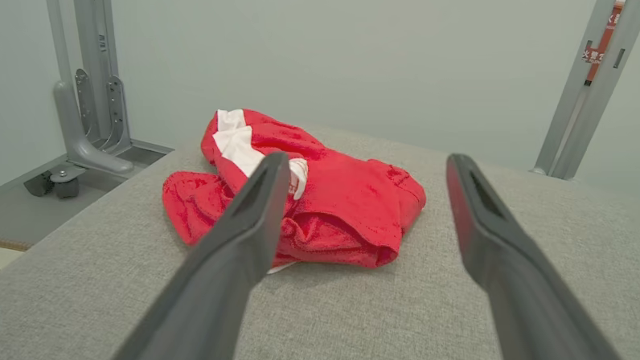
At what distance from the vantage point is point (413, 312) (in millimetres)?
275

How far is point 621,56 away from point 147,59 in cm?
97.9

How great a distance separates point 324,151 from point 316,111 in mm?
477

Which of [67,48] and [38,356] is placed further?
[67,48]

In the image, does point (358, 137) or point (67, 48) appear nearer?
point (358, 137)

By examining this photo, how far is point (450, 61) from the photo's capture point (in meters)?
0.725

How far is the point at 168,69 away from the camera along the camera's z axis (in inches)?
36.48

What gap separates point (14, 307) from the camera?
0.278 meters

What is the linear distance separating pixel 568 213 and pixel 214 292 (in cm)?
42.4

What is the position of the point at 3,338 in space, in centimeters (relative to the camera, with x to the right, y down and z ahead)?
(-19.3, 9.7, 25.8)

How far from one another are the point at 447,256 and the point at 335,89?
22.47 inches

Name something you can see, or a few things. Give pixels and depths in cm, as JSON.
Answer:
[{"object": "garment", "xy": [356, 205], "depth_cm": 30.4}]

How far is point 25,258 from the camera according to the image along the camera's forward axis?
1.071 feet

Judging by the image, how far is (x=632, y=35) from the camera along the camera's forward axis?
0.603m

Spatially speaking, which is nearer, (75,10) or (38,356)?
(38,356)

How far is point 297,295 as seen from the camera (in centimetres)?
28.4

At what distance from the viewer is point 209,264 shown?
0.075 m

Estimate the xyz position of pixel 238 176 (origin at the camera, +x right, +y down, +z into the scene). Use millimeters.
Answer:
(-64, -4, 320)
